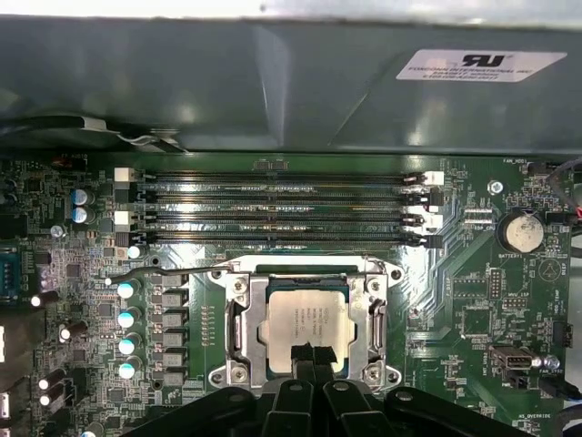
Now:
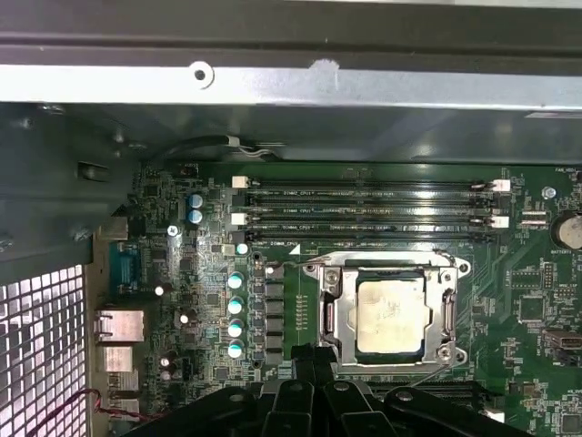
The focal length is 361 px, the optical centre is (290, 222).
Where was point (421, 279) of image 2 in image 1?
[344, 288]
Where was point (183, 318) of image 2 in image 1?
[64, 332]
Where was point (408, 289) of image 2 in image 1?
[329, 299]
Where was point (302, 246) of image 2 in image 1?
[207, 249]
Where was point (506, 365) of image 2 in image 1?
[447, 387]
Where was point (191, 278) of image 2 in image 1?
[80, 285]
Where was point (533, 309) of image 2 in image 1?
[478, 322]
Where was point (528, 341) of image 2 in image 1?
[473, 359]
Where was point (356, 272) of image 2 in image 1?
[266, 280]
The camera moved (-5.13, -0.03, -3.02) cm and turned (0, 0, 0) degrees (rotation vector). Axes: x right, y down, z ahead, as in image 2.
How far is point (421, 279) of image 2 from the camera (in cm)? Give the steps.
Match in image 1: (344, 288)
Lens distortion: small
With the camera's turn undone = (344, 288) rotated by (0, 0, 0) degrees = (344, 288)
Parallax in x = 344 - 421 = -77 px
Pixels from centre = 344 - 290 = 54 px
Depth = (focal length * move right - pixels from centre * move ahead) / parallax = (361 * (-5.13) - 54 * (-3.02)) / (-77) = (-1851.93 - (-163.08)) / (-77) = -1688.85 / (-77) = 21.9 cm
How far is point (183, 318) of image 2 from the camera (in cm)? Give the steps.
Match in image 1: (64, 332)
Lens distortion: small
With the camera's turn undone = (64, 332) rotated by (0, 0, 0) degrees = (64, 332)
Parallax in x = 64 - 183 = -119 px
Pixels from centre = 64 - 290 = -226 px
Depth = (focal length * move right - pixels from centre * move ahead) / parallax = (361 * (-5.13) - (-226) * (-3.02)) / (-119) = (-1851.93 - 682.52) / (-119) = -2534.45 / (-119) = 21.3 cm
